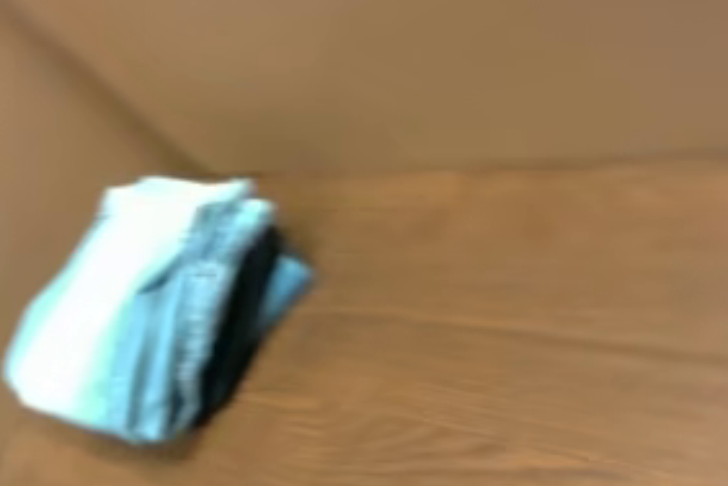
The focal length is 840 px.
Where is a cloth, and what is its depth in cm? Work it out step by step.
Location: (114, 347)
Edge pixels: (79, 424), (245, 181)
Apparent span = sqrt((245 - 79)^2 + (424 - 181)^2) = 294 px
Physical span ≈ 27.4 cm
Depth = focal length * physical span / apparent span = 840 * 27.4 / 294 = 78.3 cm
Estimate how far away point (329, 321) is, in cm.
77.6
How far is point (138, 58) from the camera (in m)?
0.883
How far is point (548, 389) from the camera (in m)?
0.593
